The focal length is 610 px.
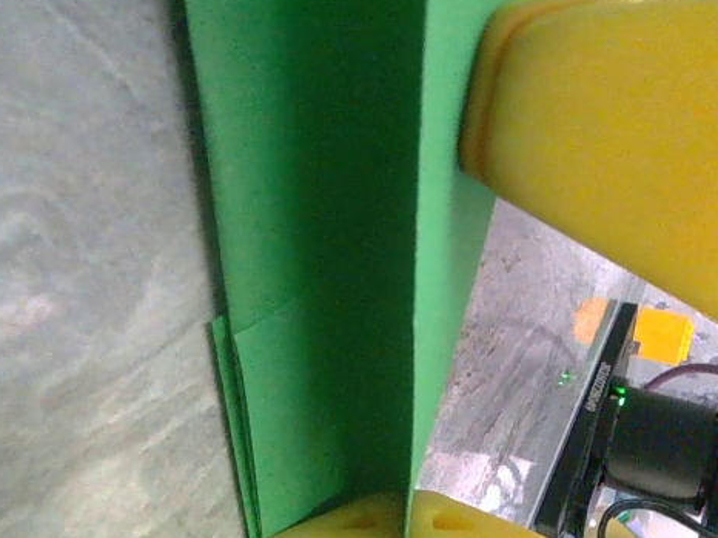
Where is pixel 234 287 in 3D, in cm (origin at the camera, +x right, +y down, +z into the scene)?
(-1.2, 0.2, 5.9)

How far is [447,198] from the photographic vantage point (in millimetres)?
57

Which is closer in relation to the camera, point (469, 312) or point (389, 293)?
point (389, 293)

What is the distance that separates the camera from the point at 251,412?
6.6 centimetres

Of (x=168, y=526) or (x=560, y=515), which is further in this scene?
(x=560, y=515)

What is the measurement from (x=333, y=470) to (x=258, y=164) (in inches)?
1.70

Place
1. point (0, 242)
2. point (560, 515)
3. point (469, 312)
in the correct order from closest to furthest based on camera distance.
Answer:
point (0, 242) → point (469, 312) → point (560, 515)

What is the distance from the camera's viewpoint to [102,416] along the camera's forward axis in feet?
0.172

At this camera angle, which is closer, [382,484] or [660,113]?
[660,113]

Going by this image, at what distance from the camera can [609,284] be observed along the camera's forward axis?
0.327 m

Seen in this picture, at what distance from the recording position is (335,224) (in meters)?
0.063

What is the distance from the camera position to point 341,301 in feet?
0.222

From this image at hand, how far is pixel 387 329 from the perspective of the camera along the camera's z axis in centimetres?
7.0

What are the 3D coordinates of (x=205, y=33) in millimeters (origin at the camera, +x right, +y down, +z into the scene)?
(-12, -19, 50)

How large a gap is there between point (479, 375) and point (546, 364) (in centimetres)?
7.8

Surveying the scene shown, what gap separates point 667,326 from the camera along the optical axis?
494 mm

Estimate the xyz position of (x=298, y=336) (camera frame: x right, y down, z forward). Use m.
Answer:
(-0.007, 0.007, 0.067)

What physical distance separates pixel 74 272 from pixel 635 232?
45mm

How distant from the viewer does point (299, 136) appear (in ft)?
0.188

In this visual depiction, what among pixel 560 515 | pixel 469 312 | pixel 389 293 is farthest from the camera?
pixel 560 515

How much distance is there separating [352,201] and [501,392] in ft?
0.397

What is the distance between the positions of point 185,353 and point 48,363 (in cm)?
1.4
